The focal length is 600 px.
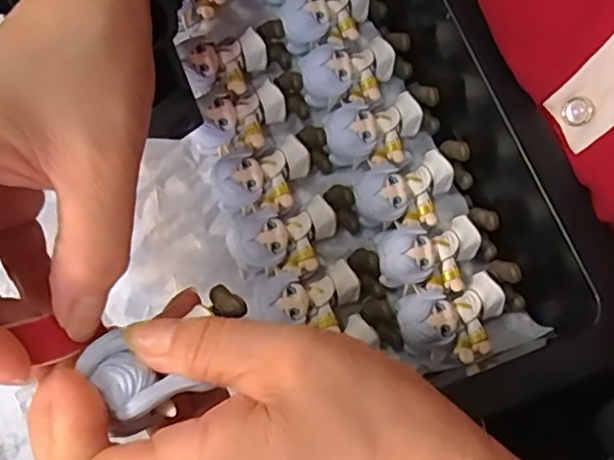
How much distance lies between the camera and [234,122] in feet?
0.994

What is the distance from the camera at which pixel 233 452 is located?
0.154 m

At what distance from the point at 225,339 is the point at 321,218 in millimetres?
124

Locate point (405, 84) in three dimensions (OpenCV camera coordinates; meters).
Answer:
(0.055, -0.082, 0.333)

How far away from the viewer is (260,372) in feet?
0.548

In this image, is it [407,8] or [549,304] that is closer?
[549,304]

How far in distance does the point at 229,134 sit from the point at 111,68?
0.126m

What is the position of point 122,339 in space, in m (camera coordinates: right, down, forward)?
(-0.058, 0.035, 0.187)

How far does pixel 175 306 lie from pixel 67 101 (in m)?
0.081

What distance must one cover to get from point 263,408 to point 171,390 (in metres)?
0.035

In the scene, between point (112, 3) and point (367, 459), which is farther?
point (112, 3)

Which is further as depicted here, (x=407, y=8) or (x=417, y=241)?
(x=407, y=8)

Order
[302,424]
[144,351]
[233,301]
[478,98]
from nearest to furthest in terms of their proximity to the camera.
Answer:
[302,424] < [144,351] < [233,301] < [478,98]

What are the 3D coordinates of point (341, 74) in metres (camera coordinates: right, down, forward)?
(0.017, -0.079, 0.305)

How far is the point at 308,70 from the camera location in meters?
0.303

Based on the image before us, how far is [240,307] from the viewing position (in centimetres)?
21.5

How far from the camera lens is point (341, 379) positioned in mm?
166

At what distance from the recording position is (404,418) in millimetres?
166

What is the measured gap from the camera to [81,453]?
6.16 inches

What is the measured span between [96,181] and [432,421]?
120mm

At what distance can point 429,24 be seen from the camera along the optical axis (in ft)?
1.099

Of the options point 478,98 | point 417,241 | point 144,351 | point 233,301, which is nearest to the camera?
point 144,351

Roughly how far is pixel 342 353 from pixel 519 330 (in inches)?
5.96
